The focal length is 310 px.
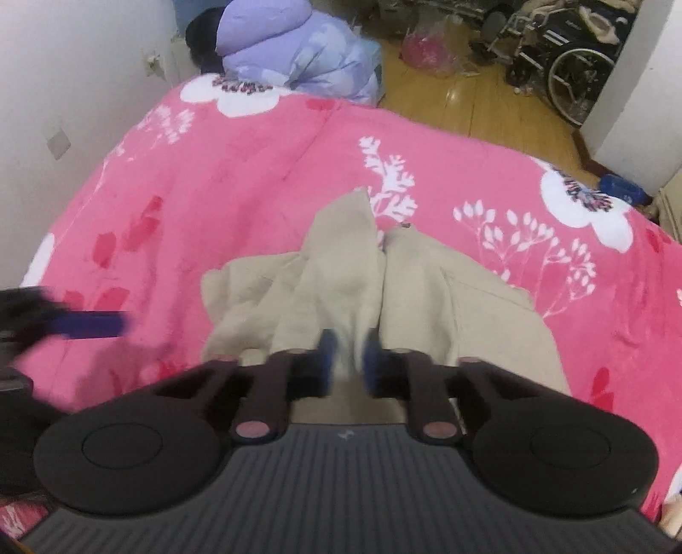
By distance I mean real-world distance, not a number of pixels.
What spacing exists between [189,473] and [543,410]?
7.2cm

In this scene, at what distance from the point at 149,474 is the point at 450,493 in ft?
0.168

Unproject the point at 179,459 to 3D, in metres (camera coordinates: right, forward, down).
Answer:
(-0.031, 0.044, 0.037)

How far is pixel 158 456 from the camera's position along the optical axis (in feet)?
0.143

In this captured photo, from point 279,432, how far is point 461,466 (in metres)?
0.036

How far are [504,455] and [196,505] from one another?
5.4 centimetres

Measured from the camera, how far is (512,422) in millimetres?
52

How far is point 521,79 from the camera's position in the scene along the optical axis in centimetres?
139.9

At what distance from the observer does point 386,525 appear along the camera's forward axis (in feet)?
0.109

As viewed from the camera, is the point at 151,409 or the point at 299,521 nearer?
the point at 299,521

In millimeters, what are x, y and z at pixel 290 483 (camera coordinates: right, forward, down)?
(-9, 43, 38)

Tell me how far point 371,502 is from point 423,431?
2.0cm

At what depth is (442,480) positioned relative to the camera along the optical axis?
4.2cm

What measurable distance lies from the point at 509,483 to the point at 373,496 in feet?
0.076

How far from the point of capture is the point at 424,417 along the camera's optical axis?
59 mm

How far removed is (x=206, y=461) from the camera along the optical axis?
4.5cm

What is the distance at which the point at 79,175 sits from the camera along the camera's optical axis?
0.844 meters

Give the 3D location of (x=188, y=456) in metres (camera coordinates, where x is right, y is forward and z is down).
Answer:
(-0.029, 0.045, 0.037)

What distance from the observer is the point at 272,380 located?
0.074 meters
